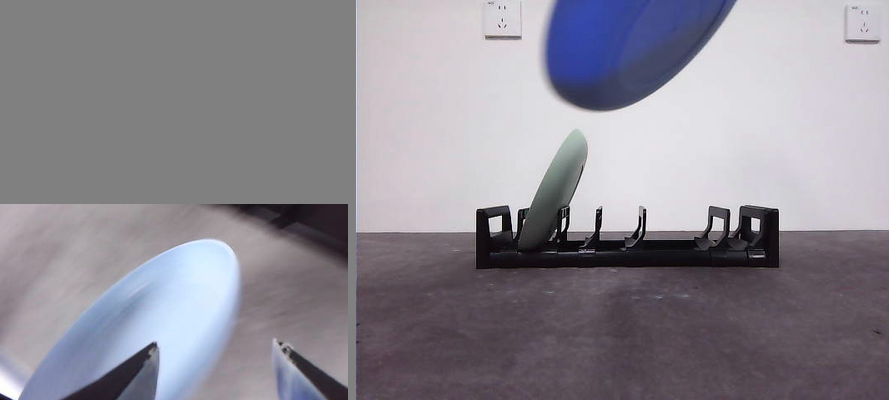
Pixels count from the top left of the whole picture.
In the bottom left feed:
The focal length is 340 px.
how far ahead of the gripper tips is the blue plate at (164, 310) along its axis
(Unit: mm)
About 220 mm along the axis.

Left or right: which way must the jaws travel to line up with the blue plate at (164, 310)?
Left, I think.

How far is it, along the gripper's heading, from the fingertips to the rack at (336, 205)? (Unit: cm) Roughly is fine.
Approx. 38 cm.

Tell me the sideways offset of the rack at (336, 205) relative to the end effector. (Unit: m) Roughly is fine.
Roughly 0.16 m to the right for the rack at (336, 205).

